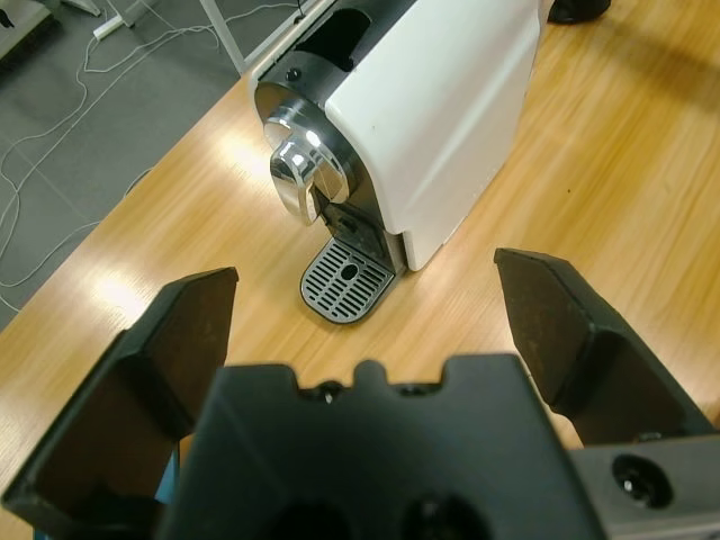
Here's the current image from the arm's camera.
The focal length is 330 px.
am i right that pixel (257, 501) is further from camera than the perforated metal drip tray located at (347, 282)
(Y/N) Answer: N
